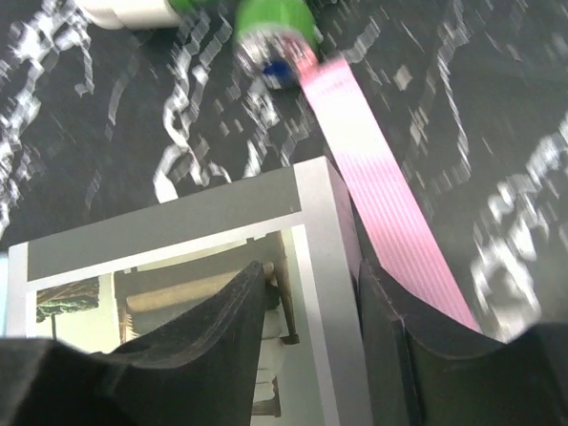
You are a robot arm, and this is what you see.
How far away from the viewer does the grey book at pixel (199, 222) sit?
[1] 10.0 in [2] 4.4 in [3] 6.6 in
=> 3
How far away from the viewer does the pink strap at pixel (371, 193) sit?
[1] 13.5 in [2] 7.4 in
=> 2
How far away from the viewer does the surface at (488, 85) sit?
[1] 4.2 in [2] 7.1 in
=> 2
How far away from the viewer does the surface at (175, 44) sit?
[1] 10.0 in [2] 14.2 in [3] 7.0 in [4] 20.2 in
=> 1
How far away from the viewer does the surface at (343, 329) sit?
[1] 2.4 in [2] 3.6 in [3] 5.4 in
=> 3
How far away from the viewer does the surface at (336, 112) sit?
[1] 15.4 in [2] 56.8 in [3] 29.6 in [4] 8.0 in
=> 4
